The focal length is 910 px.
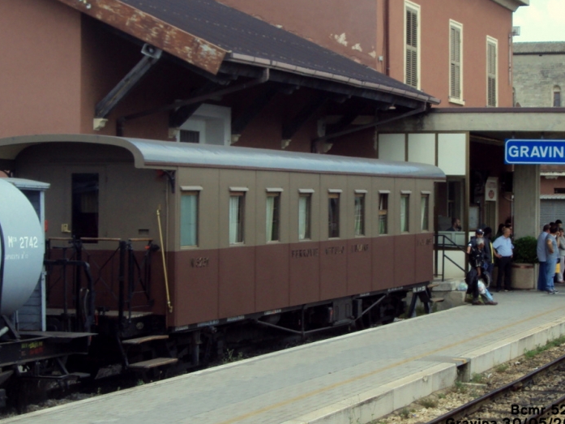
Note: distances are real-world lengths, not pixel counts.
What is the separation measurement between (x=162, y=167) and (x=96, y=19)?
14.6 feet

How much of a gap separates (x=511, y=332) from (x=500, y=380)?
9.13 feet

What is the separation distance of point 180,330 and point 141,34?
14.9 feet

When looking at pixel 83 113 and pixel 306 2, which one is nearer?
pixel 83 113

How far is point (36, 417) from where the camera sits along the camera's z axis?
7.89 metres

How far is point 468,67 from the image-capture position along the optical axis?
86.1 feet

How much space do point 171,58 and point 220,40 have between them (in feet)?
4.46

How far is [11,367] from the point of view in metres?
8.77

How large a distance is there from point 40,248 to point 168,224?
187 cm

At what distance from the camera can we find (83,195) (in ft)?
35.6

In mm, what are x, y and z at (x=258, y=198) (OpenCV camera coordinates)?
(-321, -182, 11981)

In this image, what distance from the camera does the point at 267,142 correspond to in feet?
58.6

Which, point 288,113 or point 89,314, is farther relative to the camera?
point 288,113

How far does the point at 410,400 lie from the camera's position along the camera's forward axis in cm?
939

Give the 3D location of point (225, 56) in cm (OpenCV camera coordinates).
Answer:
(-81, -222, 1293)

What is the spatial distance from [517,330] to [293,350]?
418 cm

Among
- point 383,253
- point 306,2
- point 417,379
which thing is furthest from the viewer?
point 306,2

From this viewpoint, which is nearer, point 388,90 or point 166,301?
point 166,301

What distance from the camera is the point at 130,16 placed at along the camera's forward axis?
42.0 feet

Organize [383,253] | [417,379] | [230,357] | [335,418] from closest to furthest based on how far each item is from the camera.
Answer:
[335,418]
[417,379]
[230,357]
[383,253]

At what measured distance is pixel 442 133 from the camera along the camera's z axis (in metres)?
20.0

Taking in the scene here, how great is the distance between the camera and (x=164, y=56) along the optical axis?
43.3 feet

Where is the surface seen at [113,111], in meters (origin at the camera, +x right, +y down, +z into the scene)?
(-2.61, -1.55, 13.92)
